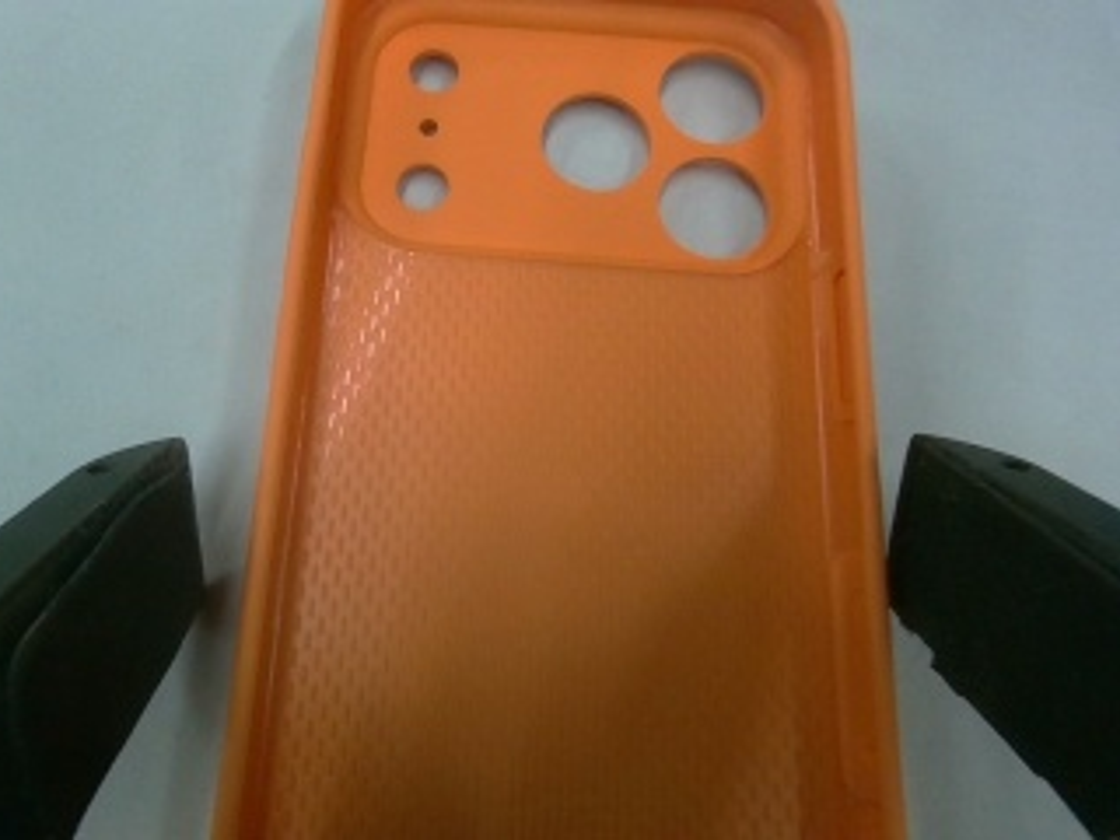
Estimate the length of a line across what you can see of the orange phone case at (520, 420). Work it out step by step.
True size ≈ 7.9 cm
Opposite edges: (271, 420), (873, 420)
Size in the image = 873 − 271 = 602 px
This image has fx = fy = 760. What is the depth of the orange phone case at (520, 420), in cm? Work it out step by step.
Distance from the camera = focal length × true size ÷ size in the image = 760 × 7.9 ÷ 602 = 10.0 cm
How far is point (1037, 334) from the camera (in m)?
0.11
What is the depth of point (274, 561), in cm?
9.3
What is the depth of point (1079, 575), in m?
0.06
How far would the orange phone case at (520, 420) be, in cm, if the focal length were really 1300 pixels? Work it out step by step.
Distance from the camera = focal length × true size ÷ size in the image = 1300 × 7.9 ÷ 602 = 17.1 cm
